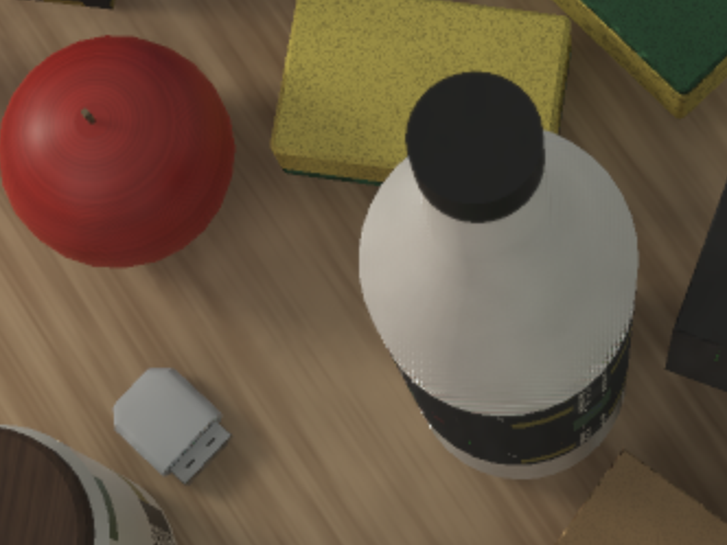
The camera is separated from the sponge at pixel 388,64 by 727 mm.
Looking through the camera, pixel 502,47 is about 724 mm away.
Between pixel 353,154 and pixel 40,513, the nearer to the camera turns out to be pixel 40,513.
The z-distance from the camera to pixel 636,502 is 675 mm.
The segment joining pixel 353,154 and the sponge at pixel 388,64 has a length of 36 mm.
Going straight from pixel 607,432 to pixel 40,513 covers 213 mm.
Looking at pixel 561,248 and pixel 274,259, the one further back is pixel 274,259.
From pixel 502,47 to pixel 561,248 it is 233 mm.
